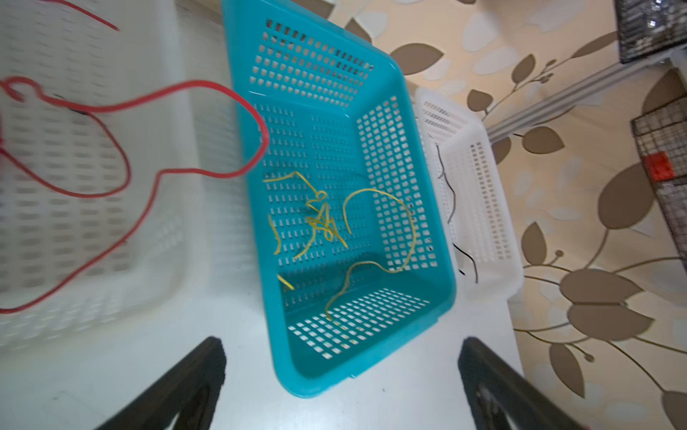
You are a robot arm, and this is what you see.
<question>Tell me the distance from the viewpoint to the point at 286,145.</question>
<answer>13.3 in</answer>
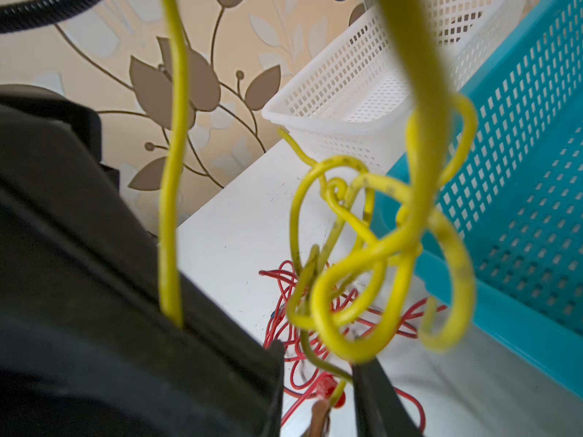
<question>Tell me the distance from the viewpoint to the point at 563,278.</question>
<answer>6.2 in</answer>
